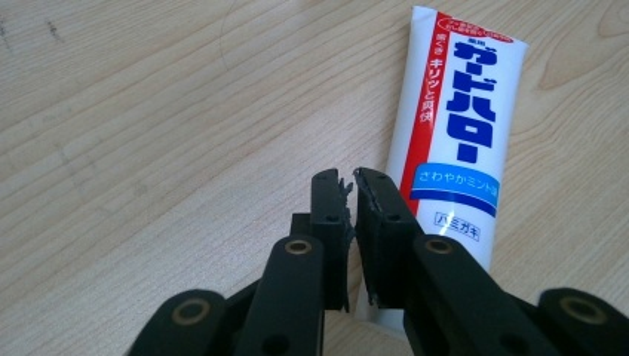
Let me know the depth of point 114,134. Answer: About 14.2 cm
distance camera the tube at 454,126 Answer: About 12.4 cm
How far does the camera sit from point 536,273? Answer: About 13.0 cm
